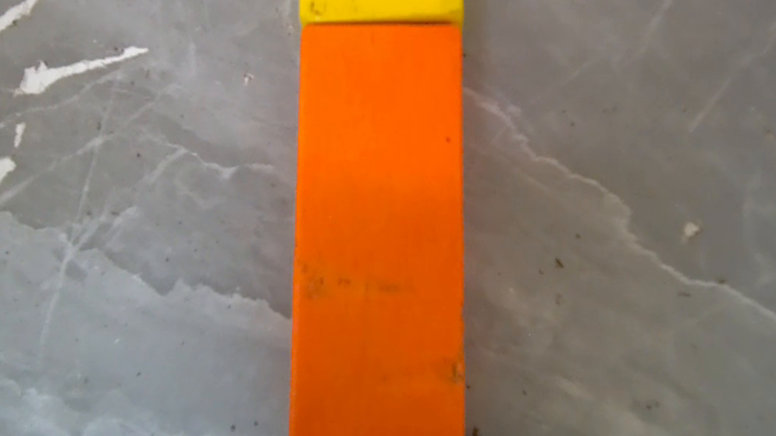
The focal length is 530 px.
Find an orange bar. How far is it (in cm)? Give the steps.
Location: (378, 270)
Endpoints: (292, 306), (460, 312)
Span in pixels = √((460 − 292)² + (312 − 306)²) = 168 px
Real span ≈ 2.7 cm
Distance = focal length × real span ÷ span in pixels = 530 × 2.7 ÷ 168 = 8.5 cm
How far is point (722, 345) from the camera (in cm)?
9.6
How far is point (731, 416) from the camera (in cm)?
9.4
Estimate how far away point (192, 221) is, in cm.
11.0
